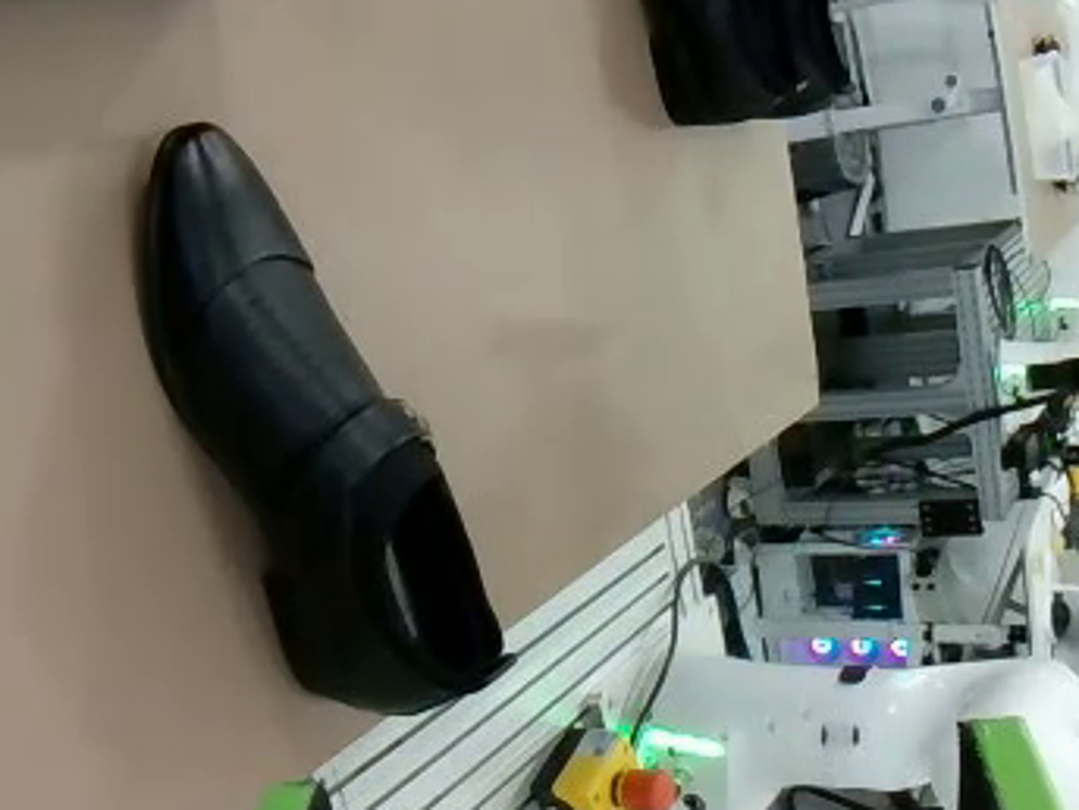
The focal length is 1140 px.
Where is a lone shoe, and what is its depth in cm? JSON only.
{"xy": [321, 456], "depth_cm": 44.4}
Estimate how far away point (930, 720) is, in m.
0.932
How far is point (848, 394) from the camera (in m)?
2.756
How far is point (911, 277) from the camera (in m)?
2.518
